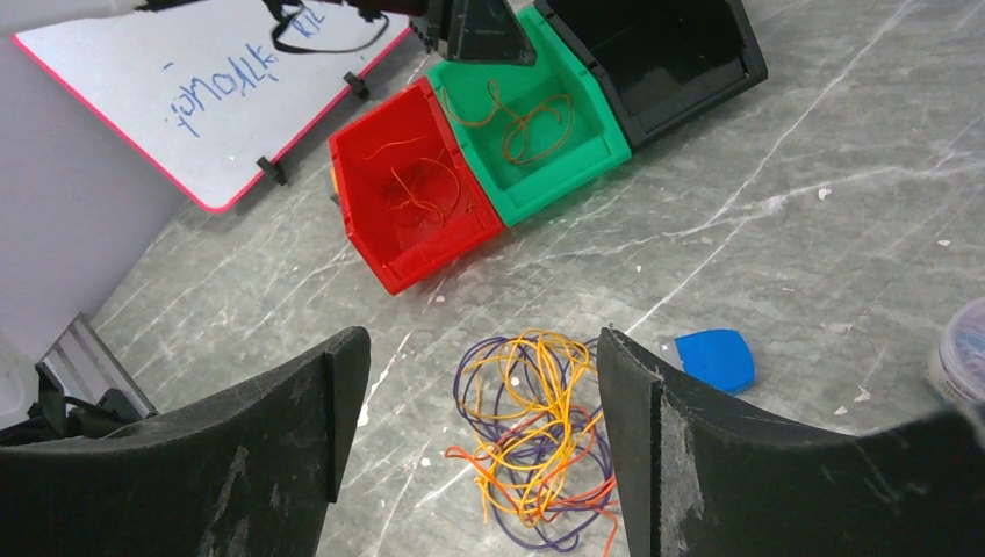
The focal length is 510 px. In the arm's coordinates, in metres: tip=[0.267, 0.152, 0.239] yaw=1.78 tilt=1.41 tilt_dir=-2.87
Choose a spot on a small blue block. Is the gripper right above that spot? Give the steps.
Small blue block: at (716, 356)
Spot straight below the gripper: (628, 465)
Error right in the image ~ 0.068 m
Error up in the image ~ 0.058 m
Image right, in the arm's axes = (cos(yaw), sin(yaw)) = (cos(1.78), sin(1.78)) = (-0.208, 0.978)
Image up, in the arm's axes = (-sin(yaw), cos(yaw)) = (-0.978, -0.208)
Move = error right * image right + error up * image up = 0.068 * (-0.208, 0.978) + 0.058 * (-0.978, -0.208) = (-0.071, 0.054) m
Goal = tip + move = (0.267, 0.152) + (-0.071, 0.054) = (0.196, 0.206) m
Distance to move = sqrt((-0.071)**2 + 0.054**2) = 0.089 m
Lined up (within 0.02 m)? 0.089 >= 0.02, so no
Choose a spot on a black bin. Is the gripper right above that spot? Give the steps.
Black bin: at (668, 51)
Spot straight below the gripper: (628, 465)
Error right in the image ~ 0.086 m
Error up in the image ~ 0.371 m
Image right, in the arm's axes = (cos(yaw), sin(yaw)) = (cos(1.78), sin(1.78)) = (-0.208, 0.978)
Image up, in the arm's axes = (-sin(yaw), cos(yaw)) = (-0.978, -0.208)
Move = error right * image right + error up * image up = 0.086 * (-0.208, 0.978) + 0.371 * (-0.978, -0.208) = (-0.381, 0.007) m
Goal = tip + move = (0.267, 0.152) + (-0.381, 0.007) = (-0.114, 0.159) m
Distance to move = sqrt((-0.381)**2 + 0.007**2) = 0.381 m
Lined up (within 0.02 m)? 0.381 >= 0.02, so no
